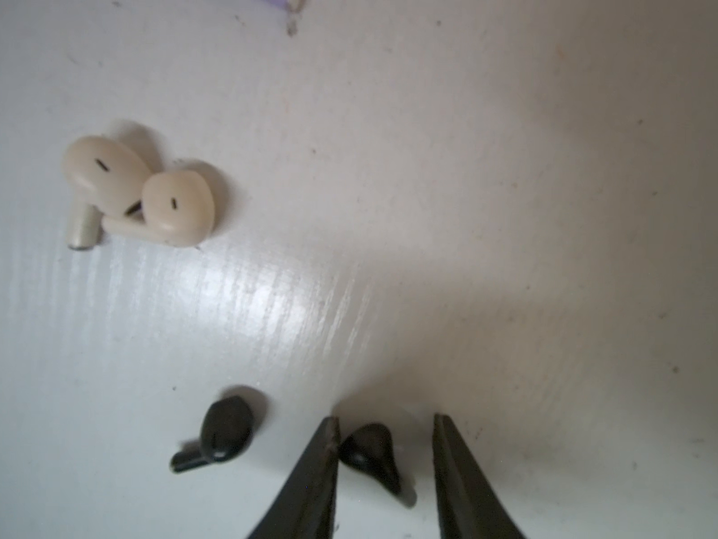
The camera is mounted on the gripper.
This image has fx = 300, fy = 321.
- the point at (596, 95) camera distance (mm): 71
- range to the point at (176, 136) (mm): 83
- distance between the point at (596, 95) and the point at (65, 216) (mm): 145
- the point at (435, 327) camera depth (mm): 89
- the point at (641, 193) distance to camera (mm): 75
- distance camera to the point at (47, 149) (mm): 87
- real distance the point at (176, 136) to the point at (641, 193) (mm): 125
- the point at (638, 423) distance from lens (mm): 90
